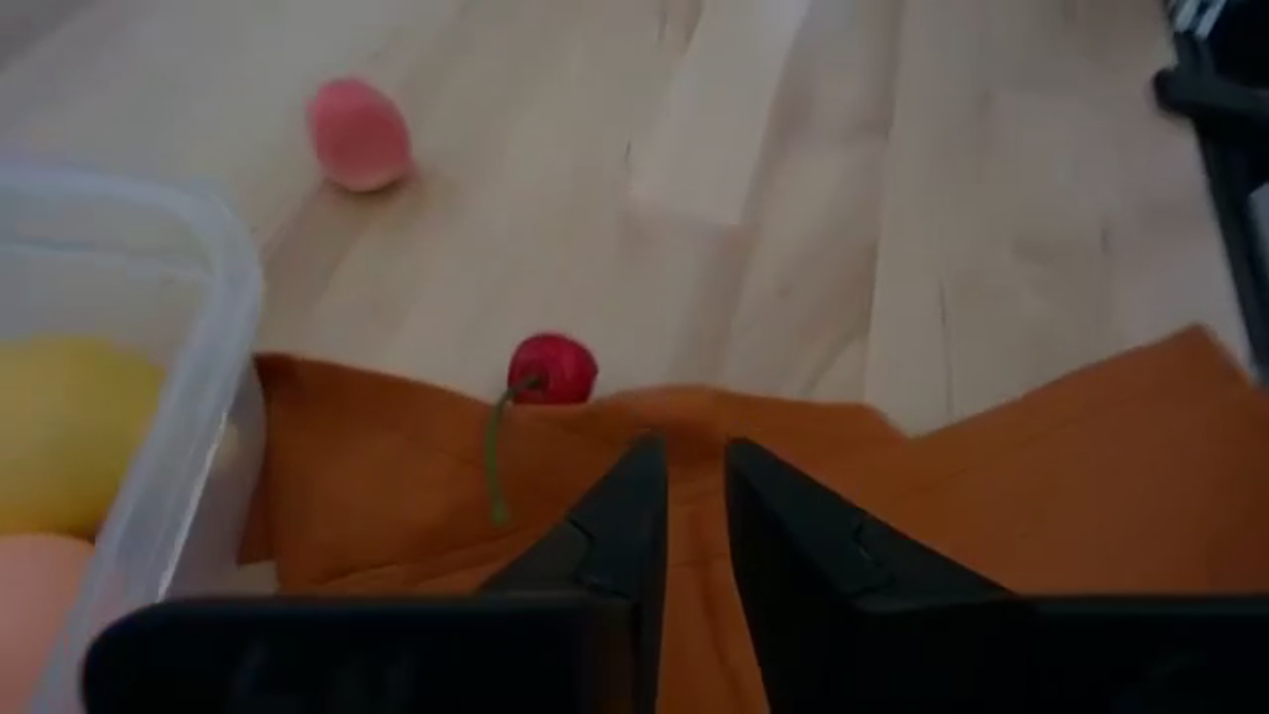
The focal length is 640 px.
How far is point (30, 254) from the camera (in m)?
0.117
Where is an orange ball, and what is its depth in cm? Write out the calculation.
Position in the image: (359, 131)
Opposite edges: (337, 80), (380, 187)
Size in the image = √((380 − 337)² + (187 − 80)²) = 115 px
Physical size ≈ 3.3 cm
Distance = focal length × physical size / size in the image = 640 × 3.3 / 115 = 18.4 cm
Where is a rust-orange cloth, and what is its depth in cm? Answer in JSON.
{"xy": [1085, 492], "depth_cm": 19.7}
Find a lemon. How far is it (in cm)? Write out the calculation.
Position in the image: (82, 387)
Opposite edges: (82, 338), (82, 536)
Size in the image = 536 − 338 = 198 px
Physical size ≈ 4.1 cm
Distance = focal length × physical size / size in the image = 640 × 4.1 / 198 = 13.3 cm
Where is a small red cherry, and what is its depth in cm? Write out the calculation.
Position in the image: (552, 369)
Opposite edges: (508, 368), (597, 368)
Size in the image = 597 − 508 = 89 px
Physical size ≈ 2.3 cm
Distance = focal length × physical size / size in the image = 640 × 2.3 / 89 = 16.5 cm
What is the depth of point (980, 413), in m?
0.208
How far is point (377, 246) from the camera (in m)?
0.199
